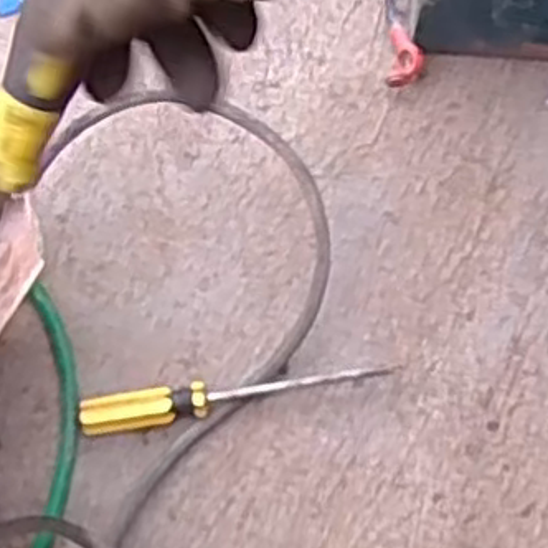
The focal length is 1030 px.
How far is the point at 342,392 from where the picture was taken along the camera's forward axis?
548 mm

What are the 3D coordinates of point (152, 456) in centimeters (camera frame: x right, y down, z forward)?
(-6.3, 9.3, 54.2)

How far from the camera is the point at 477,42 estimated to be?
58.7 cm

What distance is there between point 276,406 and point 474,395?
10.0 centimetres

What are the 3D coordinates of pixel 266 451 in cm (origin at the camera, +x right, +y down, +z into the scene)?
(-0.5, 8.9, 54.0)

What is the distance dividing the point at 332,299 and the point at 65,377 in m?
0.148

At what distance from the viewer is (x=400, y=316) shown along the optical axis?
56.1cm

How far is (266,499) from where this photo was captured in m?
0.535

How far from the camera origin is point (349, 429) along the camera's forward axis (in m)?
0.544

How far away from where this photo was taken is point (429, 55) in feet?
1.963

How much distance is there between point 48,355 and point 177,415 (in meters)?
0.079

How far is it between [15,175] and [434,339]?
0.993 ft

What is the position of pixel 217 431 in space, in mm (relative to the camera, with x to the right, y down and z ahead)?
(-30, 80, 543)

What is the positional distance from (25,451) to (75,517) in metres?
0.043

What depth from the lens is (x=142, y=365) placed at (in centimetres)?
55.2

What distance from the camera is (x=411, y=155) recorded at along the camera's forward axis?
23.00 inches

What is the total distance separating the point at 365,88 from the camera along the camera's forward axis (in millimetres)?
593

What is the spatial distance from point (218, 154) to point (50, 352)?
0.477ft
